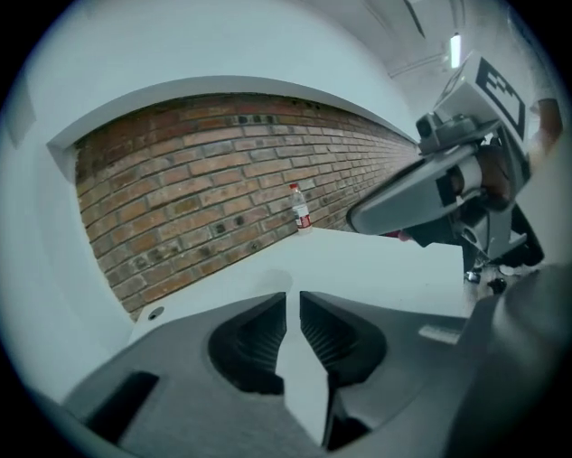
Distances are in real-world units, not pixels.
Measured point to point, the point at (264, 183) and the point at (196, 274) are eighteen inches apart.
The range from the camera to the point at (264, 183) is twenty-two inches.
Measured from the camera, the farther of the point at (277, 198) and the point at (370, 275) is the point at (277, 198).
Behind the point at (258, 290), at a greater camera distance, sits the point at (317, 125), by fourteen inches.
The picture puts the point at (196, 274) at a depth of seventeen inches.
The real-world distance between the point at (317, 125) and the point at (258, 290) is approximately thirty-five inches.
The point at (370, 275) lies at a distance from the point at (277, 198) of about eighteen inches.
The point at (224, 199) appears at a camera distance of nineteen inches.
